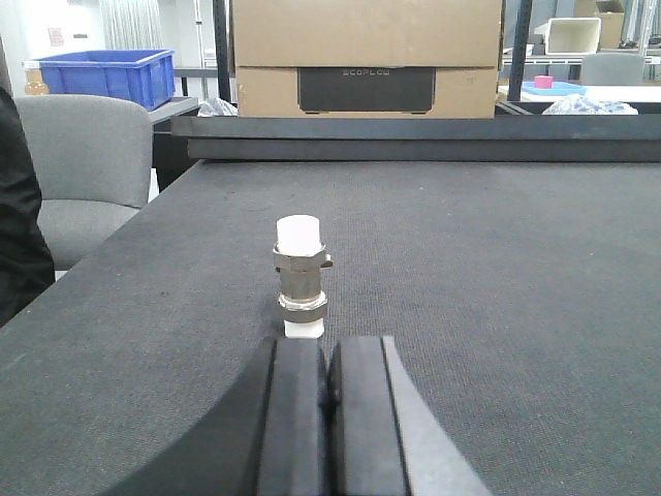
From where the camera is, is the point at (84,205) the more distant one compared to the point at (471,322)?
yes
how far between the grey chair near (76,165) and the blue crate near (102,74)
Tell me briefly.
Looks like 40.7 centimeters.
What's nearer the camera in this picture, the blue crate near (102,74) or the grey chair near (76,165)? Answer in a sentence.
That would be the grey chair.
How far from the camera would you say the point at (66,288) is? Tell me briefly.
Somewhere near 48.6 centimeters.
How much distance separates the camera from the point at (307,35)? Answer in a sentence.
The camera is 86.3 centimeters from the point at (307,35).
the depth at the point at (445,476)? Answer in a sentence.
That's 6.8 centimeters.
